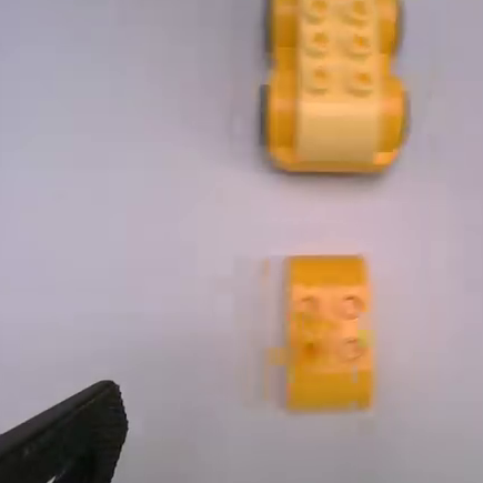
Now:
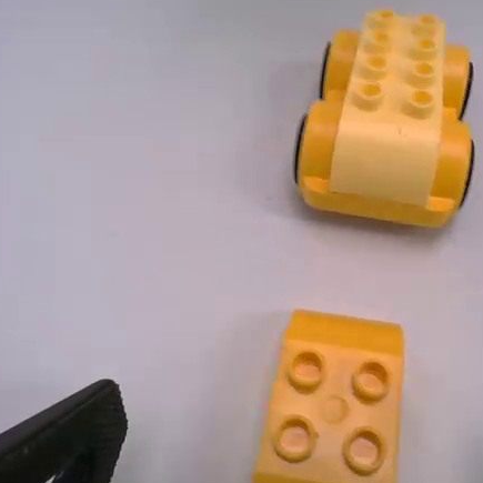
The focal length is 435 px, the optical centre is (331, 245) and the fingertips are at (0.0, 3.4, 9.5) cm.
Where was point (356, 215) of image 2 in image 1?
[317, 171]
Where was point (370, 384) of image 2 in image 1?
[350, 309]
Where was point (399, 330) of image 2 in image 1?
[363, 262]
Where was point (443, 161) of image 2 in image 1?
[383, 120]
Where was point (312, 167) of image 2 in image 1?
[278, 138]
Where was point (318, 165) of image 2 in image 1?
[283, 137]
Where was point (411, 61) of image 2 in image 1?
[349, 27]
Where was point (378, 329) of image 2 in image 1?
[348, 264]
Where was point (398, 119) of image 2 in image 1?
[345, 99]
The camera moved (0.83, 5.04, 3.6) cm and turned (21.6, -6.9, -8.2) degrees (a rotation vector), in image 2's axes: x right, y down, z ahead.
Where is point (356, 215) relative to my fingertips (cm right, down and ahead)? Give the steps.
Match in image 1: (317, 171)
Lens distortion: small
Corrected for the turn = (317, 171) rotated by (-21.6, 6.9, 8.2) degrees = (369, 339)
Shift in y = 339 − 215 = 124 px
Pixels from centre = 339 − 245 = 94 px
Depth = (focal length × move down − pixels from centre × move ahead) ÷ shift = (435 × 5.04 − 94 × 3.6) ÷ 124 = (2192.4 − 338.4) ÷ 124 = 1854 ÷ 124 = 15.0 cm
Right of the camera = (x − centre x) × depth ÷ focal length = (356 − 331) × 15.0 ÷ 435 = 0.9 cm
Down from the camera = (y − centre y) × depth ÷ focal length = (215 − 245) × 15.0 ÷ 435 = -1.0 cm
From the fingertips = (right, down, depth) − fingertips = (0.9, -1.0, 15.0) − (0.0, 3.4, 9.5) = (0.9, -4.4, 5.5) cm
Between the fingers? no
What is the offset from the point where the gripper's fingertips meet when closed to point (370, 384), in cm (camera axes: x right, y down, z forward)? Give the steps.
Match in image 1: (350, 309)
Lens distortion: small
Corrected for the turn = (350, 309) rotated by (-21.6, 6.9, 8.2) degrees = (386, 504)
Shift in y = 504 − 384 = 120 px
Pixels from centre = 504 − 245 = 259 px
Depth = (focal length × move down − pixels from centre × move ahead) ÷ shift = (435 × 5.04 − 259 × 3.6) ÷ 120 = (2192.4 − 932.4) ÷ 120 = 1260 ÷ 120 = 10.5 cm
Right of the camera = (x − centre x) × depth ÷ focal length = (370 − 331) × 10.5 ÷ 435 = 0.9 cm
Down from the camera = (y − centre y) × depth ÷ focal length = (384 − 245) × 10.5 ÷ 435 = 3.4 cm
From the fingertips = (right, down, depth) − fingertips = (0.9, 3.4, 10.5) − (0.0, 3.4, 9.5) = (0.9, 0.0, 1.0) cm
Between the fingers? maybe
